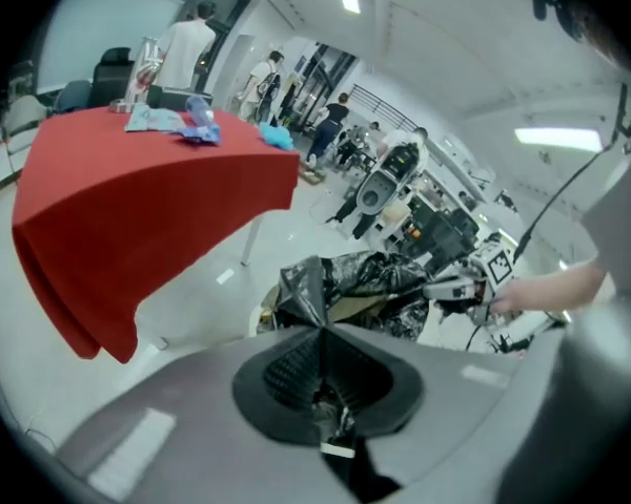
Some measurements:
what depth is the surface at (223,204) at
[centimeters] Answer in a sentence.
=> The surface at (223,204) has a depth from the camera of 38.0 centimeters.
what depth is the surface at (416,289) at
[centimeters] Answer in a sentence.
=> The surface at (416,289) has a depth from the camera of 29.0 centimeters.
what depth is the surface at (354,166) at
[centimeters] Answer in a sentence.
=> The surface at (354,166) has a depth from the camera of 391.1 centimeters.
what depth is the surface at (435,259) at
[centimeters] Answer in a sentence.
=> The surface at (435,259) has a depth from the camera of 134.4 centimeters.
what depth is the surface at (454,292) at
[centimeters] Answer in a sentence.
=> The surface at (454,292) has a depth from the camera of 24.2 centimeters.
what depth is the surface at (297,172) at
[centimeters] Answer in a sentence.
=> The surface at (297,172) has a depth from the camera of 68.2 centimeters.
